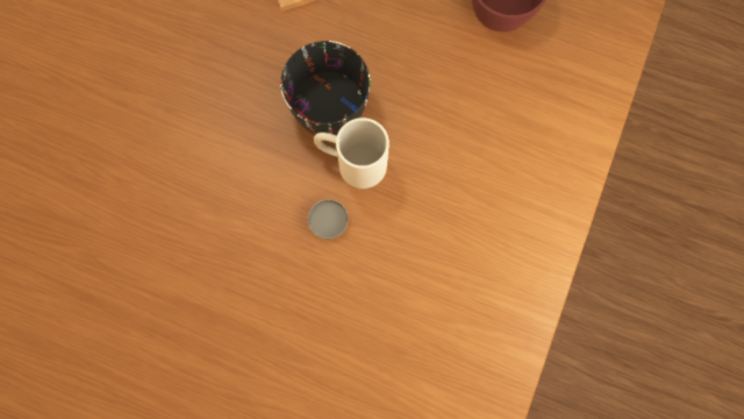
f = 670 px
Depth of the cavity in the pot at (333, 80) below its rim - 79 millimetres
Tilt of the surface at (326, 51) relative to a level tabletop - 84°
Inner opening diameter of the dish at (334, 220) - 55 millimetres
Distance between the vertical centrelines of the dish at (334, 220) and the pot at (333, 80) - 179 millimetres
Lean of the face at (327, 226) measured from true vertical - 90°
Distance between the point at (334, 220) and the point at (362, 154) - 108 millimetres
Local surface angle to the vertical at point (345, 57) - 6°
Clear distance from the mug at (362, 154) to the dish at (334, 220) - 33 millimetres
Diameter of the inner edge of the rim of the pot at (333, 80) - 121 millimetres
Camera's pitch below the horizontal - 77°
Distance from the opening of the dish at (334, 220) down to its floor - 8 millimetres
